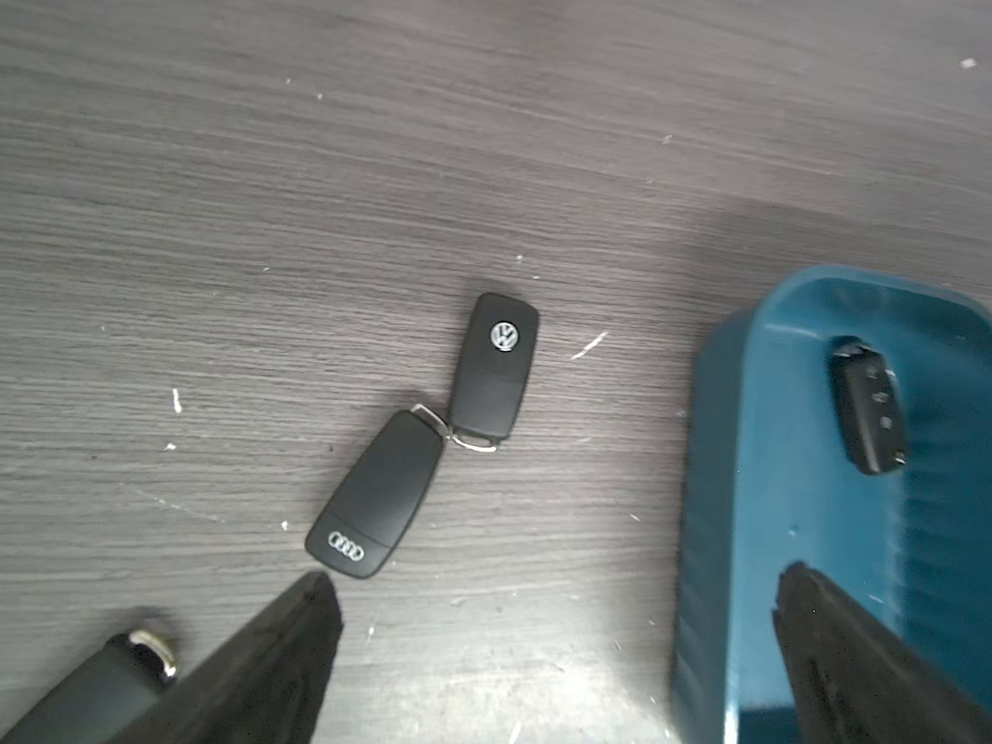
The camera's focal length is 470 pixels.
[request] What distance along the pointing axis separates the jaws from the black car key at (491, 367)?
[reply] around 0.129 m
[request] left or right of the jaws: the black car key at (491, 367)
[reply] left
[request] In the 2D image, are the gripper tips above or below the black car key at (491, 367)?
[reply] below
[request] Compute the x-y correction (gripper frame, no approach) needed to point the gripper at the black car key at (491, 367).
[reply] left by 0.027 m and down by 0.025 m
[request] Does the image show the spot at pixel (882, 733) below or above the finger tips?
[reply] below
